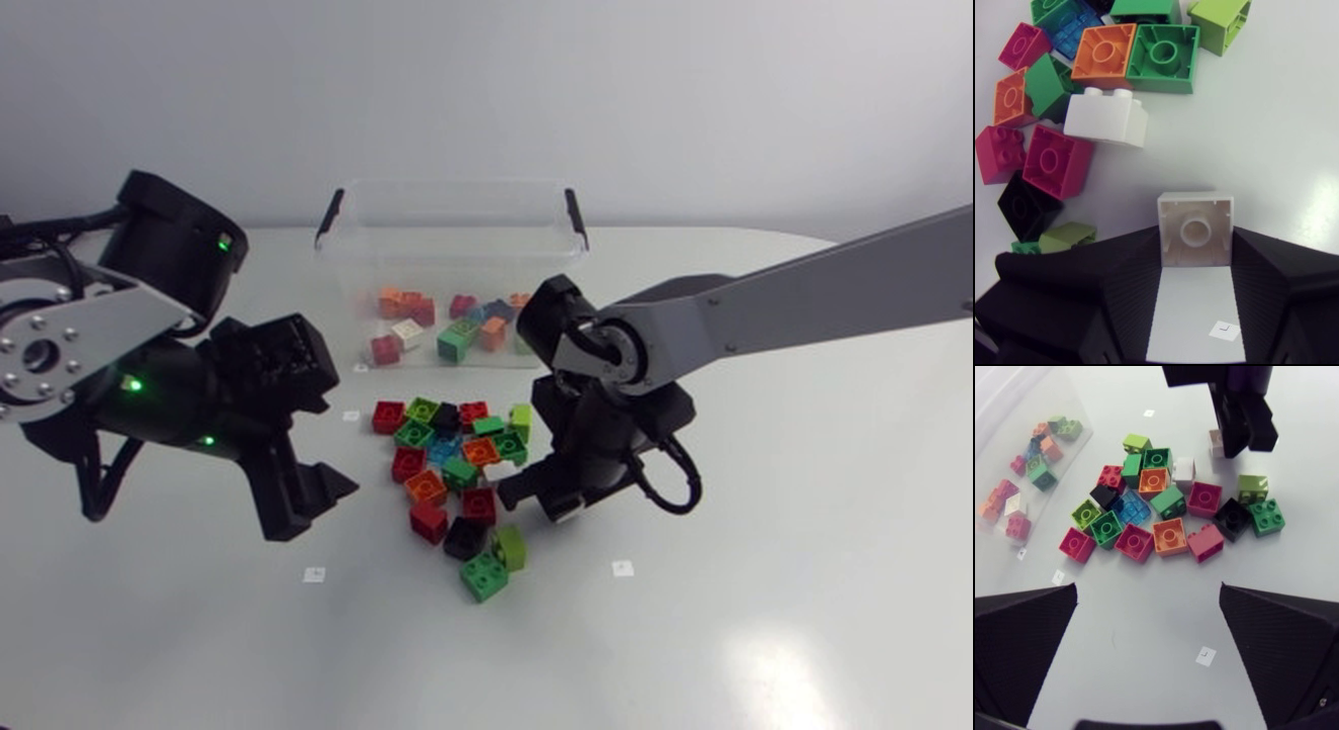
**Question:** Camera-to-white brick at pixel (x=1196, y=225) range?
**Answer:** The depth is 98 mm.

**Question:** Could you work out the distance between pixel (x=1143, y=269) and pixel (x=1128, y=14)?
**Answer:** That's roughly 112 mm.

**Question:** I want to know how far pixel (x=1143, y=269) is from the camera.
**Answer:** About 74 mm.

**Question:** Find out if pixel (x=1297, y=248) is farther than 100 mm from the camera
Write 1 for yes and 0 for no.
**Answer:** 0

**Question:** How far off is pixel (x=1029, y=238) from whoever took this picture?
**Answer:** Maybe 122 mm.

